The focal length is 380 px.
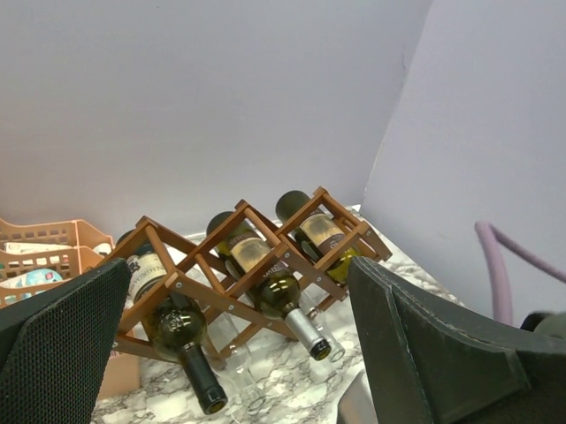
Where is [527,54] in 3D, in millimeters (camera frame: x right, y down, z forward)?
(446, -289, 730)

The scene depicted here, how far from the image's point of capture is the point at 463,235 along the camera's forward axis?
0.887 metres

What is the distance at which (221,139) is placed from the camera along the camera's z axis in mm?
784

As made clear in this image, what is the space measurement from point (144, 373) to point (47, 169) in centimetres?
38.4

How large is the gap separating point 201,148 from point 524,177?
0.633m

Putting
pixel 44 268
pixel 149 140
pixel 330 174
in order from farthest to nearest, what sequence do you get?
1. pixel 330 174
2. pixel 149 140
3. pixel 44 268

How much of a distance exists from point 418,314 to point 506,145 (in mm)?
817

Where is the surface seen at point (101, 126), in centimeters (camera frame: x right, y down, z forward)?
(-31.6, -14.8, 64.4)

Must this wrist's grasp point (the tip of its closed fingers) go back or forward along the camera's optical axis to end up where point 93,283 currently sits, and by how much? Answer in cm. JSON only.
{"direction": "back", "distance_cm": 3.7}

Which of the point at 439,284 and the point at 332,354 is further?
the point at 439,284

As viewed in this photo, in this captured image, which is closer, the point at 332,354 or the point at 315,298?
the point at 332,354

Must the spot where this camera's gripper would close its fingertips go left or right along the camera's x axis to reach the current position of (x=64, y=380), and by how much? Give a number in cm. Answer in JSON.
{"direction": "left", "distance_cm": 3.8}

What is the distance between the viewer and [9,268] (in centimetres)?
60.6

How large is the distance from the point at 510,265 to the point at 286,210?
0.476 metres

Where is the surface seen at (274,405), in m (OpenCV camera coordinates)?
(-0.013, 0.291, 0.572)

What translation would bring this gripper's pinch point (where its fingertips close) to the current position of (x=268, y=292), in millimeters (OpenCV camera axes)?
(-4, 93, 389)

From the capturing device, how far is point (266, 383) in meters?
0.599

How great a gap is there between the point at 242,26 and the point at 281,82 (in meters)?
0.142

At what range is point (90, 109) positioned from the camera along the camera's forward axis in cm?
62.1

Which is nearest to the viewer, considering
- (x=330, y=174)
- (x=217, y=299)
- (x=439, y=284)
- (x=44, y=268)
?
(x=217, y=299)

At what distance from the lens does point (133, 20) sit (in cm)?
58.1

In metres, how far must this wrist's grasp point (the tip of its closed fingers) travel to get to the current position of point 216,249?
0.495

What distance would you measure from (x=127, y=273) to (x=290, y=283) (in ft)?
1.368

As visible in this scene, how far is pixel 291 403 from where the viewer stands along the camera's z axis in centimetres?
57.9

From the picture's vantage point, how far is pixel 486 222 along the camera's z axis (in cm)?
83.8

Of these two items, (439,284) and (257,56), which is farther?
(439,284)

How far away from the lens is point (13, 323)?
0.078 meters
